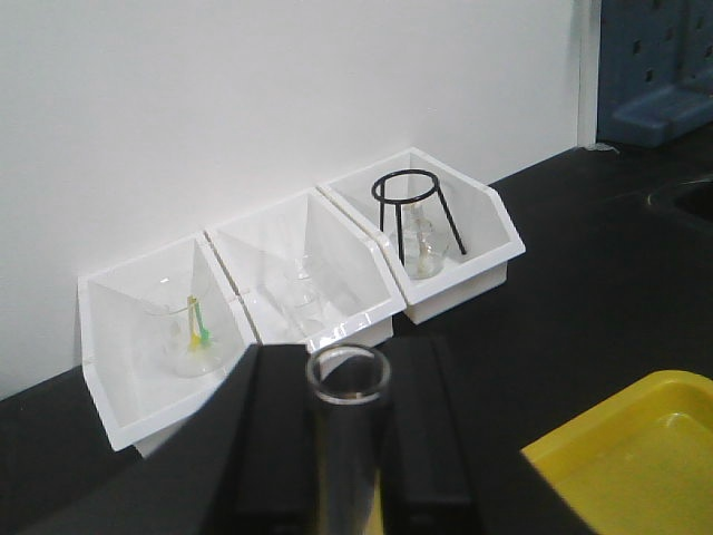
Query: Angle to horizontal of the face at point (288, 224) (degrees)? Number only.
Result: 84
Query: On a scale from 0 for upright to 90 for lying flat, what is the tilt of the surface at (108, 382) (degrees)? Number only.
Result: 5
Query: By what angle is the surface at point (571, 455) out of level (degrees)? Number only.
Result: 75
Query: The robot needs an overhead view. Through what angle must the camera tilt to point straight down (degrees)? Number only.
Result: 55
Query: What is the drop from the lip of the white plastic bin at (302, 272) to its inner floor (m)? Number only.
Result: 0.104
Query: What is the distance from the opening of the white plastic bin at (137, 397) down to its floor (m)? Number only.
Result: 0.109
